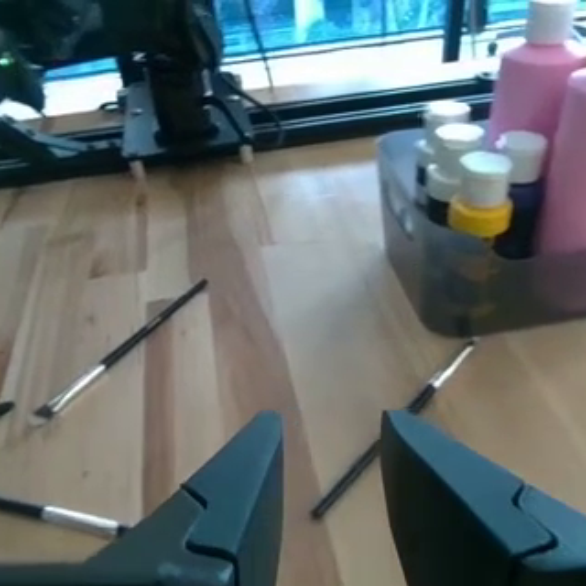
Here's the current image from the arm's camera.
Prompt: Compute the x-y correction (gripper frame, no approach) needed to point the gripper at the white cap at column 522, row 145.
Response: The alignment correction needed for the white cap at column 522, row 145 in the gripper frame is 0.123 m to the right and 0.036 m up.

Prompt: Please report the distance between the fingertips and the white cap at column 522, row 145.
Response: The straight-line distance between the gripper tips and the white cap at column 522, row 145 is 0.284 m.

